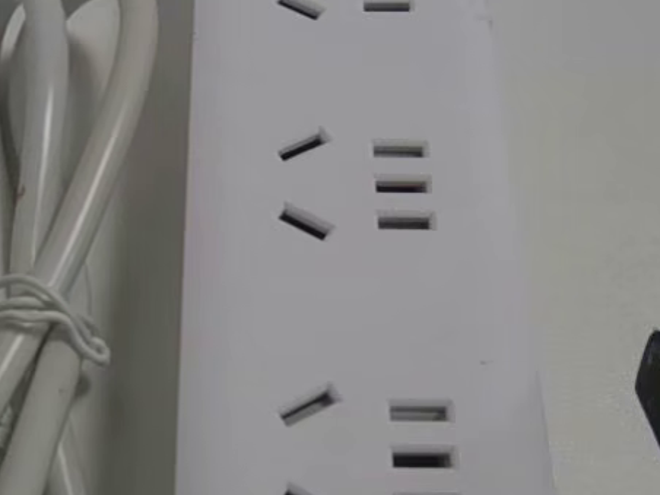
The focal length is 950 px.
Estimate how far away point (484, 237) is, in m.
0.132
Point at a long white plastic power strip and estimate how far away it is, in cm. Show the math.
Location: (368, 338)
Edge pixels: (178, 372), (535, 372)
Size in the image = 535 - 178 = 357 px
Physical size ≈ 4.7 cm
Depth = focal length × physical size / size in the image = 950 × 4.7 / 357 = 12.5 cm
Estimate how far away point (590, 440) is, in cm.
15.7
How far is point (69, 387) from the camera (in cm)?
14.4
